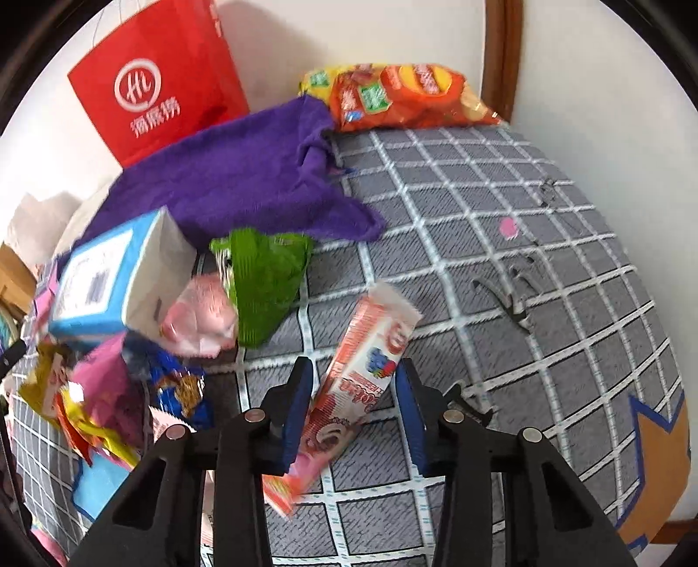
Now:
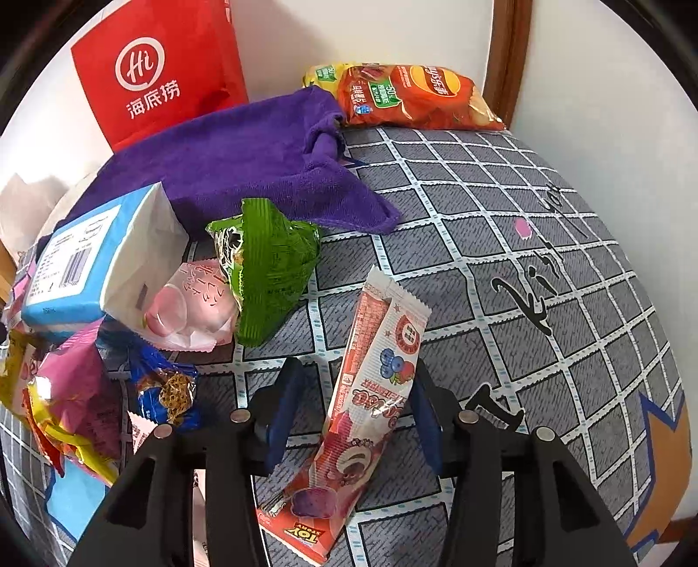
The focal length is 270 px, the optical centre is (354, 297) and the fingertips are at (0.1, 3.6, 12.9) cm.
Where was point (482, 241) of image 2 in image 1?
[463, 244]
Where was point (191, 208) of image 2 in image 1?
[196, 228]
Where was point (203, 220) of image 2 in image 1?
[207, 236]
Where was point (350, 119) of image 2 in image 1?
[342, 127]
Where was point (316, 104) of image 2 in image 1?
[309, 113]
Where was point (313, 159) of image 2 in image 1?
[300, 177]
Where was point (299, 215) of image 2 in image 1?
[290, 229]
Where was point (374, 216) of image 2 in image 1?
[359, 226]
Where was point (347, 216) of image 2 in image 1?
[335, 228]
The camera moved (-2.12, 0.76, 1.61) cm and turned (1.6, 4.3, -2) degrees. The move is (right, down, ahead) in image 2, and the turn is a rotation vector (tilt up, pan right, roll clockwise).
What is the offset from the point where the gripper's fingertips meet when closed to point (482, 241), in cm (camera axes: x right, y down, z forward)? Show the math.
Match in image 1: (463, 244)
Lens distortion: too large to triangulate
Estimated depth ≈ 16.0 cm
Right of the camera ≈ 8.4 cm
Down from the camera ≈ -3.6 cm
Offset = (right, down, depth) − fingertips = (8.4, -3.6, 16.0) − (0.1, 3.6, 12.9) = (8.3, -7.2, 3.1) cm
Would closing now pinch that exact spot? no
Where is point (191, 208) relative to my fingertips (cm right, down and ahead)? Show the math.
Match in image 1: (196, 228)
Lens distortion: significant, but it mostly cancels in the depth
Without the rotation = (196, 228) rotated by (-1.6, -4.3, 2) degrees = (171, 227)
Shift in x = 171 − 191 = -20 px
Pixels from centre = 171 − 354 = -183 px
Depth = (focal length × move right − pixels from centre × move ahead) ÷ shift = (270 × (-2.12) − (-183) × 1.61) ÷ (-20) = (-572.4 − (-294.63)) ÷ (-20) = -277.77 ÷ (-20) = 13.9 cm
Right of the camera ≈ -10.2 cm
Down from the camera ≈ -5.5 cm
Offset = (right, down, depth) − fingertips = (-10.2, -5.5, 13.9) − (0.1, 3.6, 12.9) = (-10.3, -9.1, 1.0) cm
Would closing now pinch that exact spot? no
